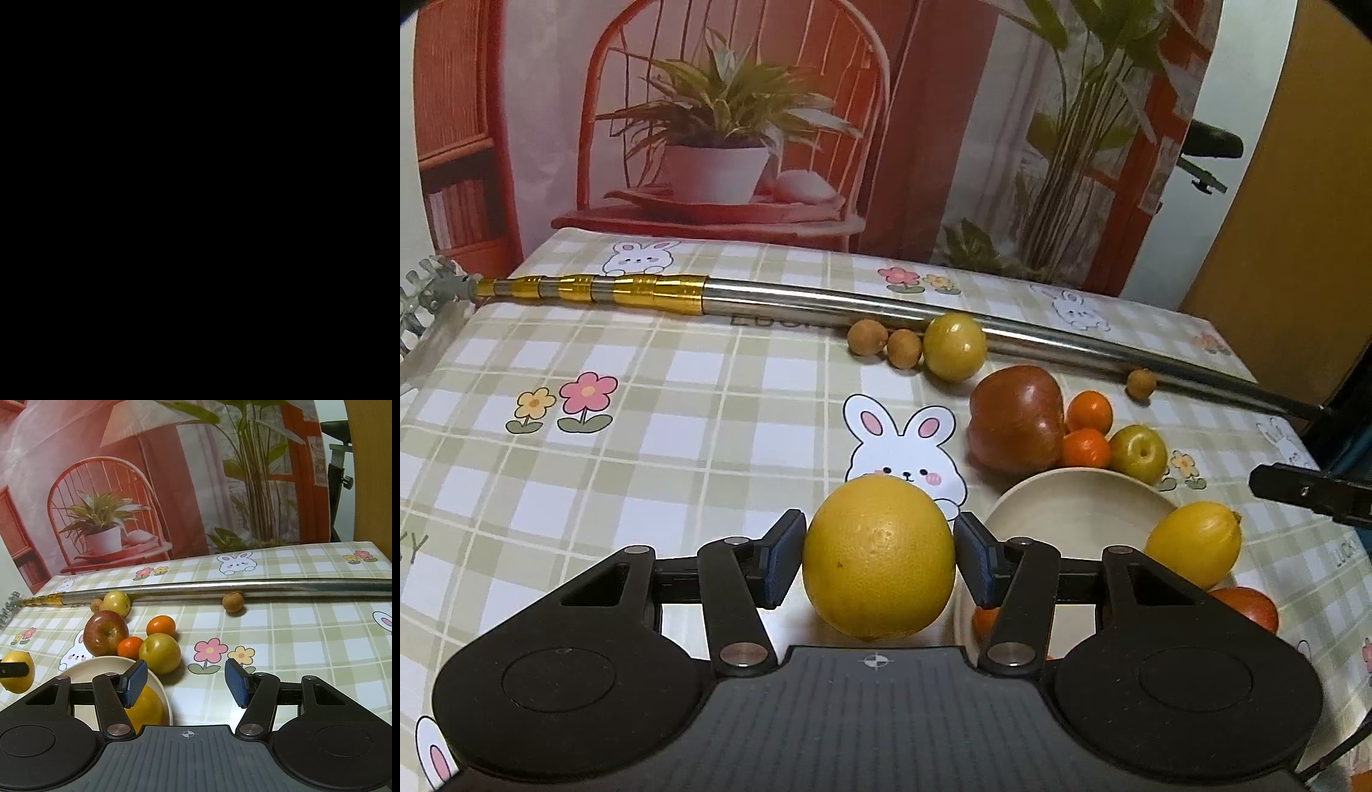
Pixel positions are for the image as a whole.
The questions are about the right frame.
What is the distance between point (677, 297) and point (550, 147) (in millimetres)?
424

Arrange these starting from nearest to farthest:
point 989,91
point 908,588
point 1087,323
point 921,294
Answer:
point 908,588 → point 921,294 → point 1087,323 → point 989,91

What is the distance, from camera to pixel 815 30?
407mm

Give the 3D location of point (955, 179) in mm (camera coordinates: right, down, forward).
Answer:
(118, -338, 593)

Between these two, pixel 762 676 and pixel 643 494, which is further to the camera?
pixel 643 494

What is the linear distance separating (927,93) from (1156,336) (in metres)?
0.430

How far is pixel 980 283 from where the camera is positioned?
1.537ft

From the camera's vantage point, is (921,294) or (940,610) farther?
(921,294)

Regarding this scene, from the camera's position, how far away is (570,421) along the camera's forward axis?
0.236 metres

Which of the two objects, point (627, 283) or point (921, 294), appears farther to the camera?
point (921, 294)

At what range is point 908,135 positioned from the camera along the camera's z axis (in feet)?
1.760

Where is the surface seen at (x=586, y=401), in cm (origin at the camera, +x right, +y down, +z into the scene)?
(-18.5, -0.7, 25.0)

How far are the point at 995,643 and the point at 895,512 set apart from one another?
0.070 meters

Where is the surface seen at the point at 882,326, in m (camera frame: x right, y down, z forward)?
(0.006, -0.065, 0.340)

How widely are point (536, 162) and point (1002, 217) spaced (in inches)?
28.04

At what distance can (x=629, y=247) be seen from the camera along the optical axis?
1.336ft

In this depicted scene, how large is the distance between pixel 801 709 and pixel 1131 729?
0.042 metres

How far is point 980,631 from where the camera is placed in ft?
0.599

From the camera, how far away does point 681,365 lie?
0.289 m

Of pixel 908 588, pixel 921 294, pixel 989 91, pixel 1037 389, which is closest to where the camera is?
pixel 908 588

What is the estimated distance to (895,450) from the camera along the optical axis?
27.4 centimetres

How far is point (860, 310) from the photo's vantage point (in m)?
0.336

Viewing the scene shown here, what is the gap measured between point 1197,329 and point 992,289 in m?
0.362
